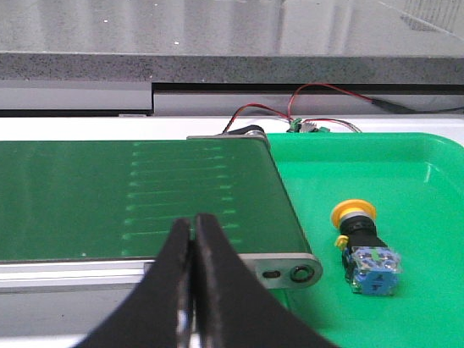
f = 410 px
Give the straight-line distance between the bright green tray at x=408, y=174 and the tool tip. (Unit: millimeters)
395 millimeters
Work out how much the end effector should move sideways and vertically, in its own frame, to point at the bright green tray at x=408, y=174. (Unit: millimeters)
right by 228 millimeters, down by 122 millimeters
